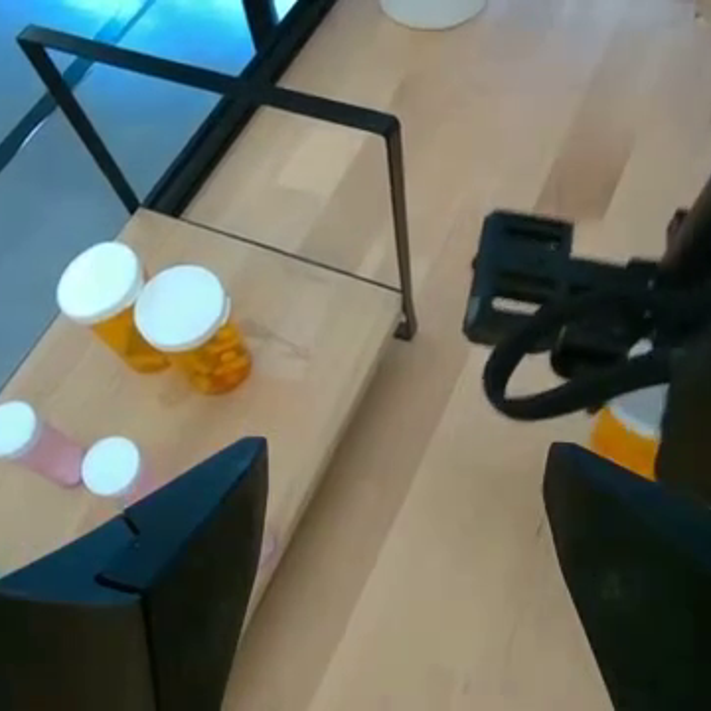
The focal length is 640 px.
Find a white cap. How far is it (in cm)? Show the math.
Position in the image: (184, 307)
Edges: (148, 341), (215, 274)
Span in pixels = sqrt((215 - 148)**2 + (341 - 274)**2) = 95 px
Real span ~ 4.6 cm
Depth = focal length * real span / span in pixels = 640 * 4.6 / 95 = 31.0 cm
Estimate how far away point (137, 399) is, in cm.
36.6
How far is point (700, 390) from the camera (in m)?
0.111
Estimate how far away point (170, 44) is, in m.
1.946
